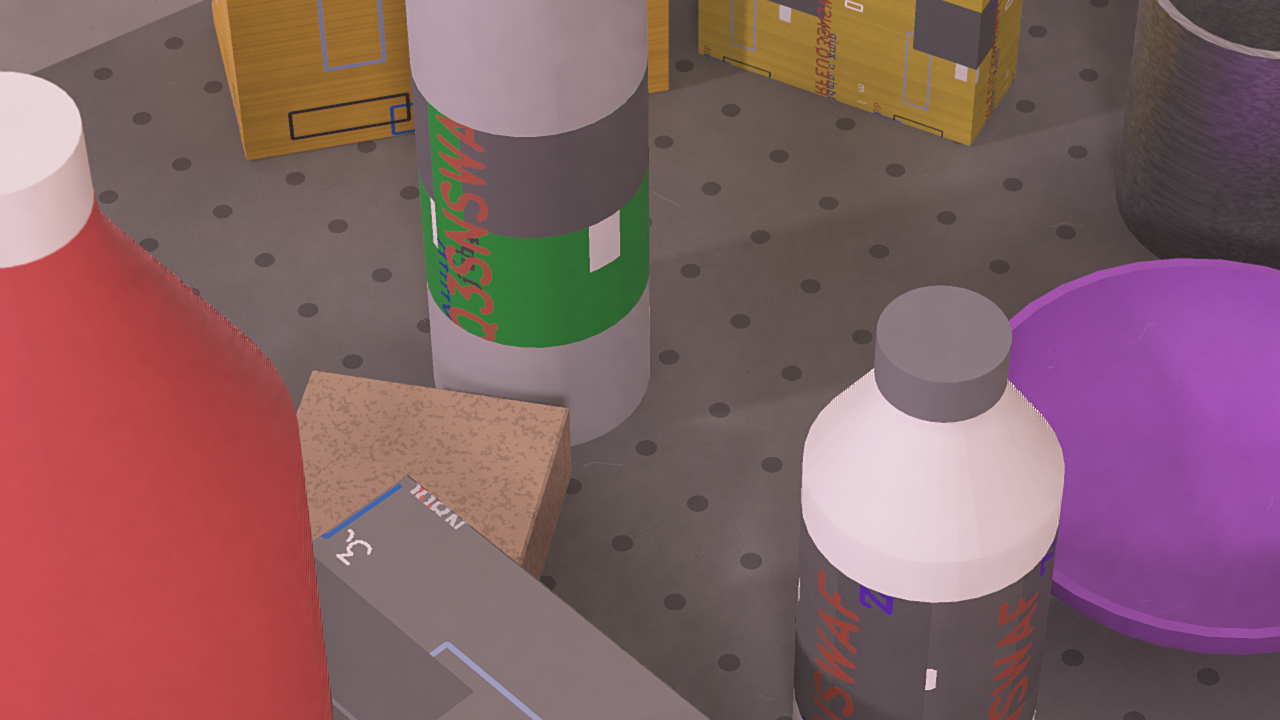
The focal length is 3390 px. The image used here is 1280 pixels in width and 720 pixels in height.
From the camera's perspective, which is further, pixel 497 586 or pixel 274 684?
pixel 497 586

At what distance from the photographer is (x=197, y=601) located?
58.2cm

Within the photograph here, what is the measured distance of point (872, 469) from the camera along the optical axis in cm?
76.2

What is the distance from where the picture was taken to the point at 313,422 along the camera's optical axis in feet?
2.914

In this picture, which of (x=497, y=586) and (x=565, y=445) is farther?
(x=565, y=445)

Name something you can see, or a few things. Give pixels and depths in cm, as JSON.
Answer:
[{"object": "bottle", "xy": [927, 527], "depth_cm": 75.9}]

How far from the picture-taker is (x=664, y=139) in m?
1.003

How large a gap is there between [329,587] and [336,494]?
0.246 feet

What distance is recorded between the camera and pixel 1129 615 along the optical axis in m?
0.832

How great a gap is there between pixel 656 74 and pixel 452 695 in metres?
0.289

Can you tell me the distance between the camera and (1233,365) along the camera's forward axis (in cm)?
92.0

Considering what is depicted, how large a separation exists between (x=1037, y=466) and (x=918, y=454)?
31 mm

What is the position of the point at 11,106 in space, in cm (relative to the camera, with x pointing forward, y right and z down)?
(55.2, -10.2, -4.1)

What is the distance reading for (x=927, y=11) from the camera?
971 millimetres

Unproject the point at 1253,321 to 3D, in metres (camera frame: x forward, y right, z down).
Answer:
(0.919, 0.166, -0.010)

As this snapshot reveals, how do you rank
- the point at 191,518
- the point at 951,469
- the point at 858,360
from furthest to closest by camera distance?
the point at 858,360, the point at 951,469, the point at 191,518

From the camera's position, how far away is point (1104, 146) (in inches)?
39.34

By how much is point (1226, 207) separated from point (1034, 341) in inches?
2.96
